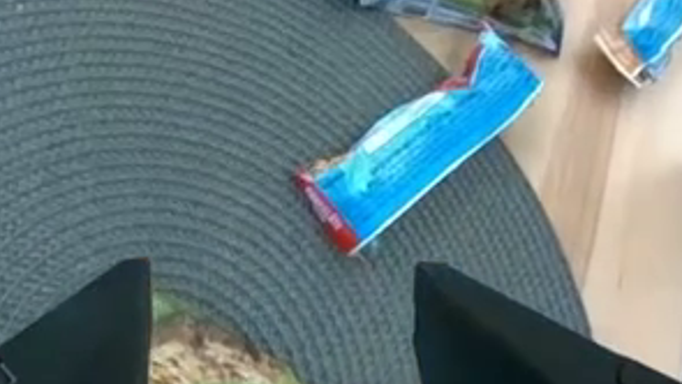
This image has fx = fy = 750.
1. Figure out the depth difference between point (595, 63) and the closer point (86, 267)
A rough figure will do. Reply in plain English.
It's 16 cm farther away.
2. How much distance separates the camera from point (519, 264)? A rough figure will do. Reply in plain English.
32 cm or so.
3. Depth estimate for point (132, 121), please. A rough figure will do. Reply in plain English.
25 cm or so.
